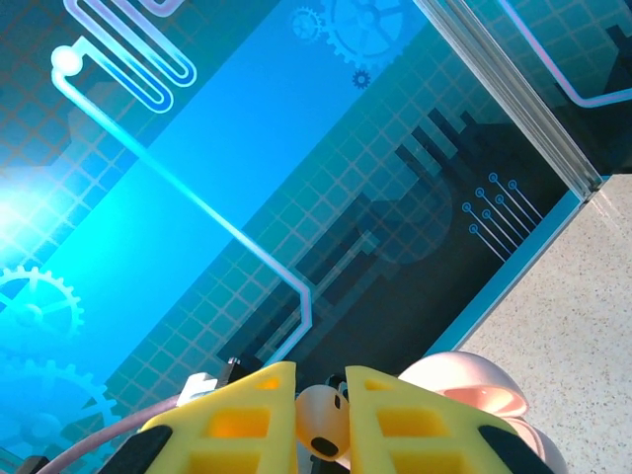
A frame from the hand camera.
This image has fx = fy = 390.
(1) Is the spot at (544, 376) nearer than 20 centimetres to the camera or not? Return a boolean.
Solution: false
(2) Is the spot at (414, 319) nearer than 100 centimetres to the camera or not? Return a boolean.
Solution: true
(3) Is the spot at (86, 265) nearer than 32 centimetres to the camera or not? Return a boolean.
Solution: false
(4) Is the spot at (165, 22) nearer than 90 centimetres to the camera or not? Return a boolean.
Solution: true
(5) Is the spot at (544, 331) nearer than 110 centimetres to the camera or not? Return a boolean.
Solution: true
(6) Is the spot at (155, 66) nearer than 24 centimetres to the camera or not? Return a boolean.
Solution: false
